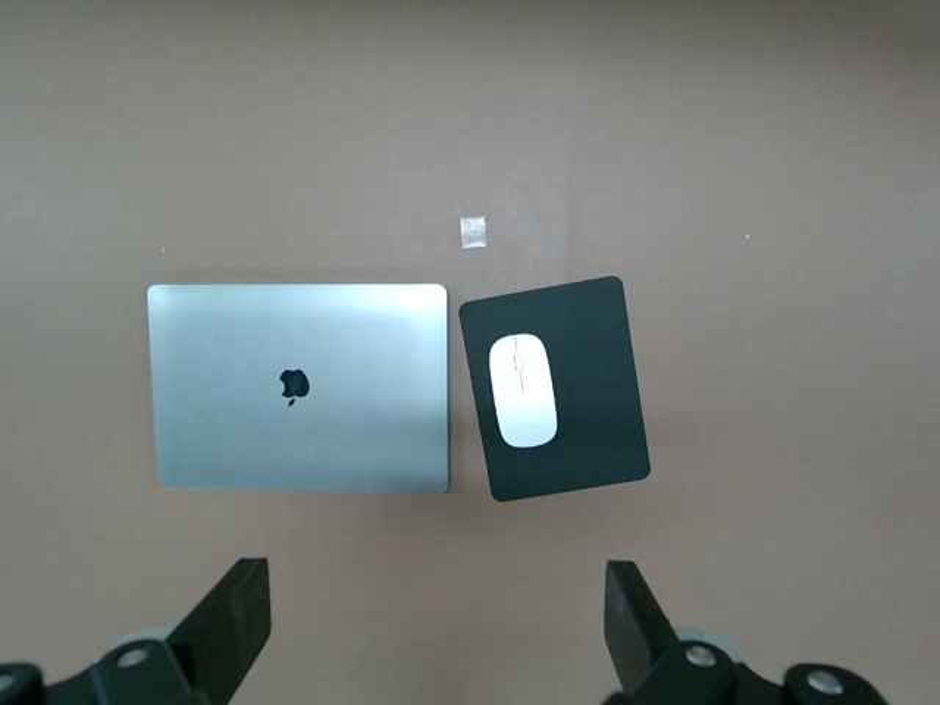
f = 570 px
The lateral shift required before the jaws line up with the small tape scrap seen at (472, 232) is 0.007 m to the right.
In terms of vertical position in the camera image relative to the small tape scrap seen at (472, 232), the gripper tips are further down.
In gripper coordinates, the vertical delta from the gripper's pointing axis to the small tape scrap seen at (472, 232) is 0.150 m up.
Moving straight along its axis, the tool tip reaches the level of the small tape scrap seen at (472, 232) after 0.404 m.
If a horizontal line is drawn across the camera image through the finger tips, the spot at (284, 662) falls below it.
